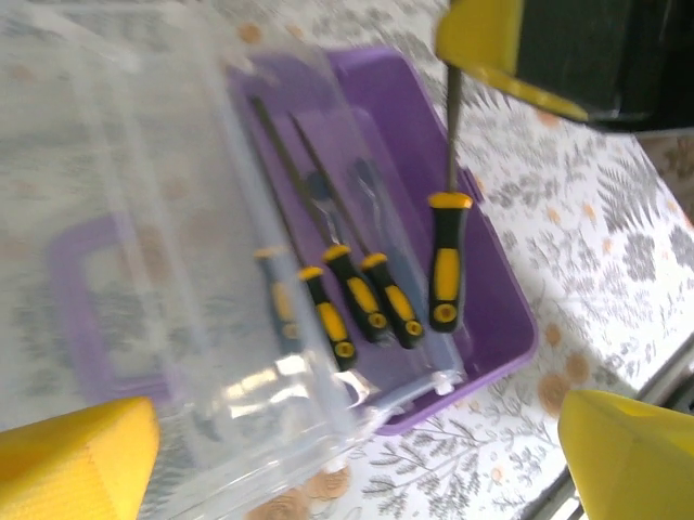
From the viewpoint of this photo, the box located at (x=488, y=314) is 335 millimeters away.
When the surface at (x=65, y=295) and the surface at (x=621, y=338) are compared by distance to the camera, the closer is the surface at (x=65, y=295).
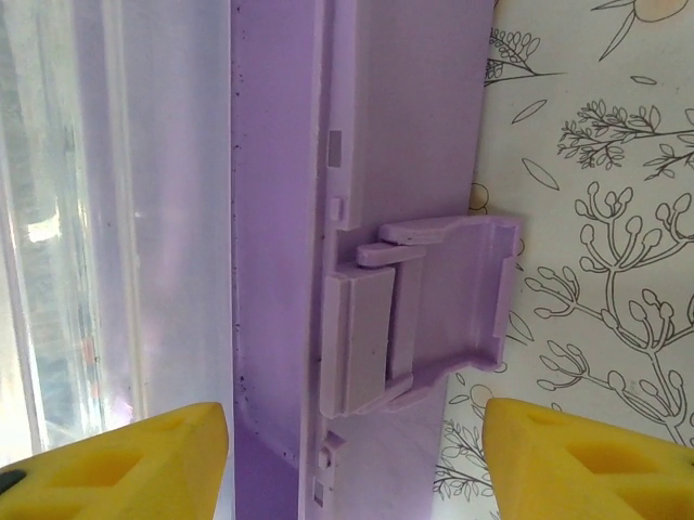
From the viewpoint of this photo, the surface at (x=598, y=220) is 115 millimeters away.
When the latch located at (x=434, y=314) and the surface at (x=47, y=481) are compared by distance to the camera, the closer is the surface at (x=47, y=481).
